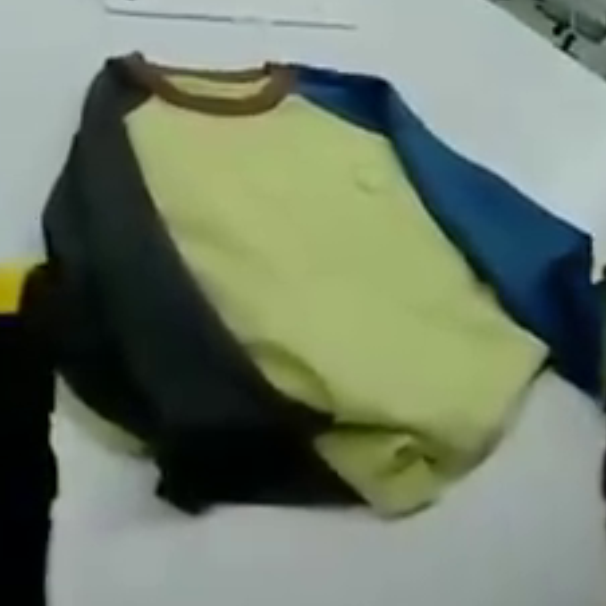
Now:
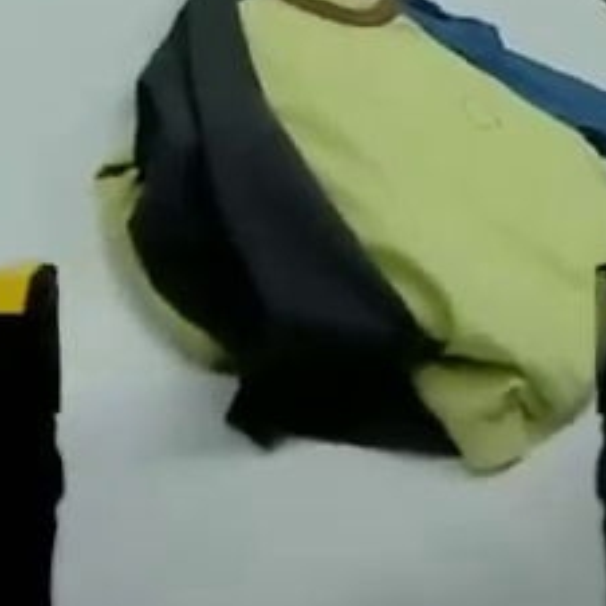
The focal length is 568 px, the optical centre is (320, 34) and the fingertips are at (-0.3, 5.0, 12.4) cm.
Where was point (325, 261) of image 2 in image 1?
[209, 361]
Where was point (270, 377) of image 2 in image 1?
[180, 458]
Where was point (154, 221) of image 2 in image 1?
[63, 336]
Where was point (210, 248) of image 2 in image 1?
[111, 355]
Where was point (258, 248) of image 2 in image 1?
[148, 354]
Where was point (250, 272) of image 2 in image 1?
[143, 375]
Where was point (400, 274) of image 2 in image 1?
[280, 363]
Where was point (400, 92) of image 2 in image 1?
[286, 176]
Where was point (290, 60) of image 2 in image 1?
[178, 165]
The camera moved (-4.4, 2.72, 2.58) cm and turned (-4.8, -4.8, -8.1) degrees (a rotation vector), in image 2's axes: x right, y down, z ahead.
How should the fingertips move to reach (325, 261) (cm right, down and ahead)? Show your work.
Match in image 1: (209, 361)
Lens distortion: too large to triangulate
Depth ≈ 17.3 cm
Right of the camera ≈ 0.2 cm
Down from the camera ≈ 7.3 cm
From the fingertips = (right, down, depth) - fingertips = (0.2, 7.3, 17.3) - (-0.3, 5.0, 12.4) = (0.5, 2.3, 4.9) cm
Would closing now pinch that exact spot? no
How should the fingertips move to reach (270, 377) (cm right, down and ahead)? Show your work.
Match in image 1: (180, 458)
Lens distortion: too large to triangulate
Depth ≈ 15.3 cm
Right of the camera ≈ -1.6 cm
Down from the camera ≈ 10.7 cm
From the fingertips = (right, down, depth) - fingertips = (-1.6, 10.7, 15.3) - (-0.3, 5.0, 12.4) = (-1.3, 5.7, 2.9) cm
Would closing now pinch that exact spot? no
